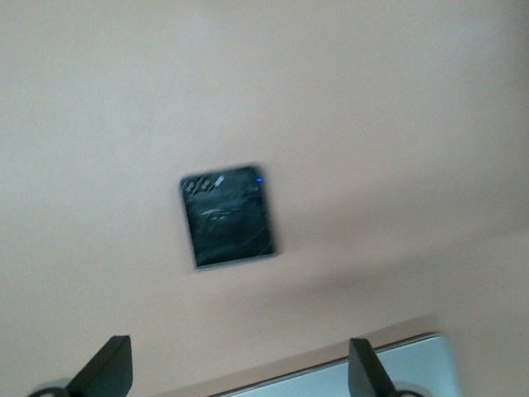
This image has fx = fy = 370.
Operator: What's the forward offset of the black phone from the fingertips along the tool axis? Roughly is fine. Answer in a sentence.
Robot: Along where the gripper points, the separation between its tips and the black phone is 7 inches.
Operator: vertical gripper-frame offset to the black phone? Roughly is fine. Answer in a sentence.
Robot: Viewed through the wrist-mounted camera, the black phone is displaced vertically from the gripper's boresight by 2 inches up.
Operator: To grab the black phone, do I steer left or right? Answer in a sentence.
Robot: Relative to my fingers, the black phone is on my left.
